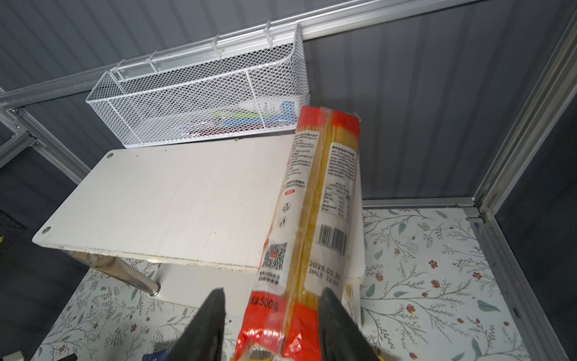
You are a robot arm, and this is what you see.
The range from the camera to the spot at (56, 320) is 63 centimetres.
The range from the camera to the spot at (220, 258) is 25 centimetres.
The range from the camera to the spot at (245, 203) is 29 centimetres.
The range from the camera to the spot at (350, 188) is 25 centimetres.
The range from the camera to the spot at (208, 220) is 29 centimetres.
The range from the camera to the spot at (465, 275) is 50 centimetres.
